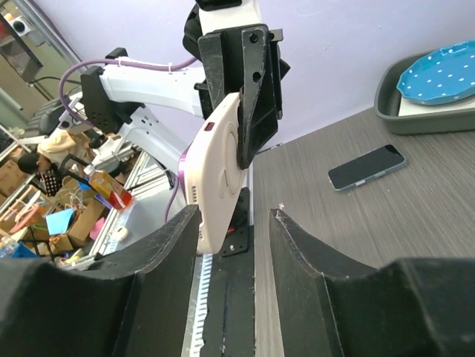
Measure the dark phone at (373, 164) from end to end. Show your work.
True size ≈ 14.9 cm
Edge pixels: (332, 182), (401, 153)
Size in the image = √((401 − 332)² + (182 − 153)²) = 75 px
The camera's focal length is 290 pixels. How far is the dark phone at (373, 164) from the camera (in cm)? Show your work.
Depth = focal length × true size / size in the image = 290 × 14.9 / 75 = 57.6 cm
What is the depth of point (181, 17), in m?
0.70
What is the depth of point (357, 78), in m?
0.78
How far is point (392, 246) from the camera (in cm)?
46.9
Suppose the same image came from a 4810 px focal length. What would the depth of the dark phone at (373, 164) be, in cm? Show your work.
Depth = focal length × true size / size in the image = 4810 × 14.9 / 75 = 955.6 cm
